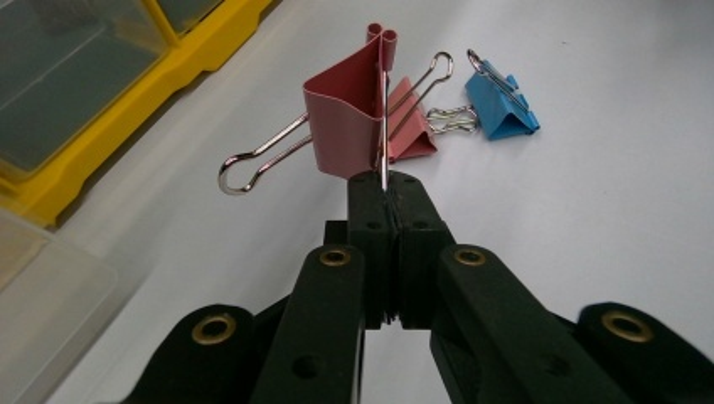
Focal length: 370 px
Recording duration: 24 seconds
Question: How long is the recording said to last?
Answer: The recording is said to last 24 seconds.

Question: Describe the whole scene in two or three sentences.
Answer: A black gripper holds a pink binder clip by one of its metal handles above a pale surface. Another pink clip and a blue one lie behind it. Part of a yellow-framed container and a translucent bin are visible on the left.

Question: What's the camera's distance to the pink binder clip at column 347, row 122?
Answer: 10.1 cm

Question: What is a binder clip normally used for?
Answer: Holding sheets of paper together

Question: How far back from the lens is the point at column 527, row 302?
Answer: 6.1 cm

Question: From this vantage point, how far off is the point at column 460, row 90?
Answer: 22.3 cm

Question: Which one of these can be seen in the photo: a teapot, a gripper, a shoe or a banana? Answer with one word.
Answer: Gripper

